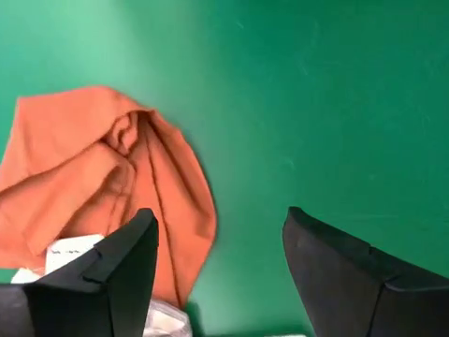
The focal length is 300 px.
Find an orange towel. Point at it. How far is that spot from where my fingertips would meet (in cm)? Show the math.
Where the fingertips would meet: pixel (219, 224), depth ~ 11.0 cm
Orange towel: pixel (100, 162), depth ~ 23.7 cm
Ahead = object depth - fingertip depth = 23.7 - 11.0 = 12.7 cm
Right of the fingertips ~ -8.1 cm
Down from the fingertips ~ -2.6 cm
Straight-line distance = sqrt(ahead**2 + right**2 + down**2) = sqrt(12.7**2 + (-8.1)**2 + (-2.6)**2) = 15.3 cm
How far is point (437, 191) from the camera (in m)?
0.226
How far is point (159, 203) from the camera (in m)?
0.244
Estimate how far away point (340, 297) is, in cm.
7.1
